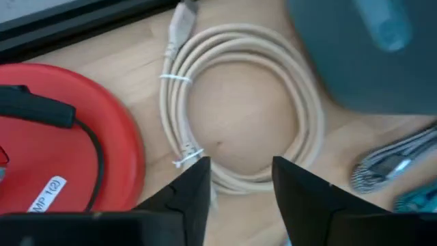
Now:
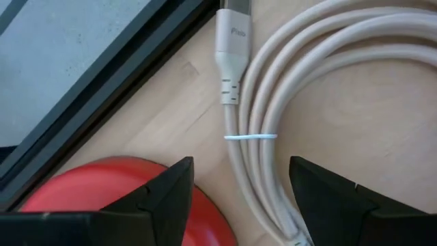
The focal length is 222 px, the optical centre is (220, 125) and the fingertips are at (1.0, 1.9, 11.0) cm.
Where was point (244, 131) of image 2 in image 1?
[173, 75]
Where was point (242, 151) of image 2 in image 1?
[168, 87]
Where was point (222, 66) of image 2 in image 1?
[172, 34]
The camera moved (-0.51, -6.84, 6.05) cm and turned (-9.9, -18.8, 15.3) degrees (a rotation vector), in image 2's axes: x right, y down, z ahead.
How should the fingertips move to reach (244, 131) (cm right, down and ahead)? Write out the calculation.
Same point in image 1: (173, 75)
Lens distortion: small
With the camera's turn undone = (173, 75) rotated by (9.9, 18.8, -15.3) degrees = (228, 40)
Disparity in y = 40 − 131 = -91 px
Pixels from centre = 40 − 125 = -85 px
Depth = (focal length × move down − pixels from centre × move ahead) ÷ disparity = (222 × (-6.84) − (-85) × 6.05) ÷ (-91) = (-1518.48 − (-514.25)) ÷ (-91) = -1004.23 ÷ (-91) = 11.0 cm
Right of the camera = (x − centre x) × depth ÷ focal length = (244 − 220) × 11.0 ÷ 222 = 1.2 cm
Down from the camera = (y − centre y) × depth ÷ focal length = (131 − 125) × 11.0 ÷ 222 = 0.3 cm
From the fingertips = (right, down, depth) − fingertips = (1.2, 0.3, 11.0) − (1.0, 1.9, 11.0) = (0.2, -1.6, 0.0) cm
Would closing now pinch that exact spot? maybe
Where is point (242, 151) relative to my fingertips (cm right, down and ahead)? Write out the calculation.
Same point in image 1: (168, 87)
Lens distortion: small
With the camera's turn undone = (168, 87) rotated by (9.9, 18.8, -15.3) degrees = (227, 54)
Disparity in y = 54 − 151 = -97 px
Pixels from centre = 54 − 125 = -71 px
Depth = (focal length × move down − pixels from centre × move ahead) ÷ disparity = (222 × (-6.84) − (-71) × 6.05) ÷ (-97) = (-1518.48 − (-429.55)) ÷ (-97) = -1088.93 ÷ (-97) = 11.2 cm
Right of the camera = (x − centre x) × depth ÷ focal length = (242 − 220) × 11.2 ÷ 222 = 1.1 cm
Down from the camera = (y − centre y) × depth ÷ focal length = (151 − 125) × 11.2 ÷ 222 = 1.3 cm
From the fingertips = (right, down, depth) − fingertips = (1.1, 1.3, 11.2) − (1.0, 1.9, 11.0) = (0.1, -0.6, 0.2) cm
Would closing now pinch that exact spot? yes
